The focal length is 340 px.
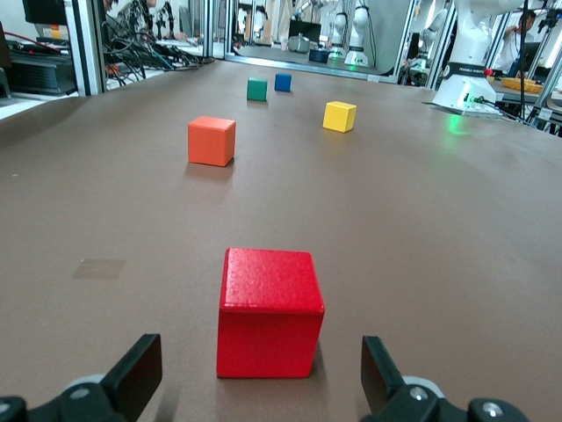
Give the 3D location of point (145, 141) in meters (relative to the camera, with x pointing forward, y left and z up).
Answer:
(0.488, 0.199, 0.106)

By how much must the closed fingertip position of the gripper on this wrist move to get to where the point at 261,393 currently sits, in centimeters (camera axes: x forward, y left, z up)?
(0.2, 0.1, -2.6)

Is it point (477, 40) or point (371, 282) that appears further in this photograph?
point (477, 40)

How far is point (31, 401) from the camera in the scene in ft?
0.49

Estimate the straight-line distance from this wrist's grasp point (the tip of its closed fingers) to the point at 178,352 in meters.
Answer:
0.05

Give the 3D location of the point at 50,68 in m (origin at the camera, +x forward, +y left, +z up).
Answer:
(0.664, 0.460, 0.289)

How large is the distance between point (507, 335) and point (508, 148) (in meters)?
0.67

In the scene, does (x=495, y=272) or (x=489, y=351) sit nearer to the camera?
(x=489, y=351)

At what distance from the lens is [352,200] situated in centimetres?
38.8

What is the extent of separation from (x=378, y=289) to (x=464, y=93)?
108.5cm

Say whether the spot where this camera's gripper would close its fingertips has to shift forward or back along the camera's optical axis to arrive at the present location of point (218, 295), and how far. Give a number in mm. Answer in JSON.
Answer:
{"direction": "forward", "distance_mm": 60}

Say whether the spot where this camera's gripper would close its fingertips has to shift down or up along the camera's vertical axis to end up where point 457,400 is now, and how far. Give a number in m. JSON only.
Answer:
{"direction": "down", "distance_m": 0.034}

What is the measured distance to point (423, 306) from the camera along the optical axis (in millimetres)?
239

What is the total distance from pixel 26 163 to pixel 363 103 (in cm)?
93.9

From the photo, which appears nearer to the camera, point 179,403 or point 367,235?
point 179,403

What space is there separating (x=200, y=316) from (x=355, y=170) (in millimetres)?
337

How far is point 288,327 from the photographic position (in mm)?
159

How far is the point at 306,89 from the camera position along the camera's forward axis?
1232 millimetres

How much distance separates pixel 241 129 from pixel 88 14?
351 millimetres

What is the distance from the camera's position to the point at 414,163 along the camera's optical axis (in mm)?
553

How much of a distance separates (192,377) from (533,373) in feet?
0.64

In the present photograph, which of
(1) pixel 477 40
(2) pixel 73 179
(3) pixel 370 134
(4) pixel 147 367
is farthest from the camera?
(1) pixel 477 40

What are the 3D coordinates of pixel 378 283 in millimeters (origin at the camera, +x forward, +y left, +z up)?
(257, -71, -52)

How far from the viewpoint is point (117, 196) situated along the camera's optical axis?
32.8 centimetres

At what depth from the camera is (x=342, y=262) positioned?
0.28 meters

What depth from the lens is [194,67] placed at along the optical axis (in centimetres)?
141.4

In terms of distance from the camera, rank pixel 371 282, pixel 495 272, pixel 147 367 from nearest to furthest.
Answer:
pixel 147 367, pixel 371 282, pixel 495 272
